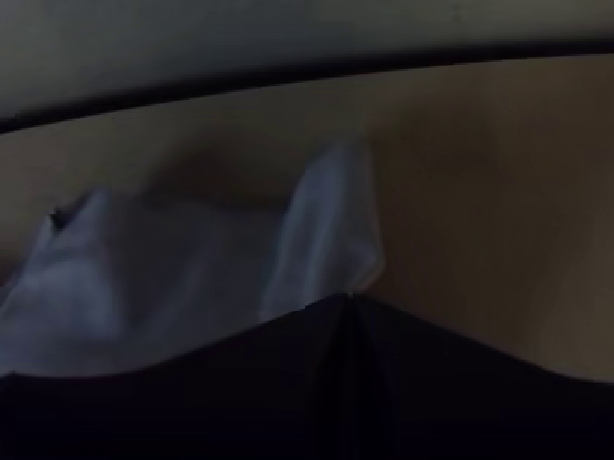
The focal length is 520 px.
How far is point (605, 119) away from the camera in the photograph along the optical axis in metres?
0.17

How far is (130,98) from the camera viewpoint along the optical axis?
8.89 inches

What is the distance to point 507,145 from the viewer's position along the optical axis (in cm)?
18.1

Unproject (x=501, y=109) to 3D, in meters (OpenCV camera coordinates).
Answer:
(0.074, -0.045, 0.184)

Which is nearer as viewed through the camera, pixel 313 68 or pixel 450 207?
pixel 450 207

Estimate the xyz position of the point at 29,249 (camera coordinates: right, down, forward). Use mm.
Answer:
(-126, 12, 212)

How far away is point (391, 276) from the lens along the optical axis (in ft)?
0.59

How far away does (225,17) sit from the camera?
18.3 centimetres

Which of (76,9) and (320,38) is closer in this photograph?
(76,9)

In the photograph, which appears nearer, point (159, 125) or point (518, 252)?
point (518, 252)

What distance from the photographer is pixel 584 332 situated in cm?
16.4

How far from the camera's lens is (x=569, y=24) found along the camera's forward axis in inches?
7.18

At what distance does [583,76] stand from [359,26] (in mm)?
93

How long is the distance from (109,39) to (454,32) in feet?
0.47

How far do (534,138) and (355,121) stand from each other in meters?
0.07

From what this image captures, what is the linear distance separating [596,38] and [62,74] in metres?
0.24

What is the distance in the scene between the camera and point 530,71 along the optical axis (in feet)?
0.61

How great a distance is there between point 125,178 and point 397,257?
115 millimetres

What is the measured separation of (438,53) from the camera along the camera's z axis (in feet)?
0.67

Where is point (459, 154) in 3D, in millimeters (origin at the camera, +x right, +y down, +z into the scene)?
(56, -27, 185)

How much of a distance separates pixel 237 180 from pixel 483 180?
0.304 ft
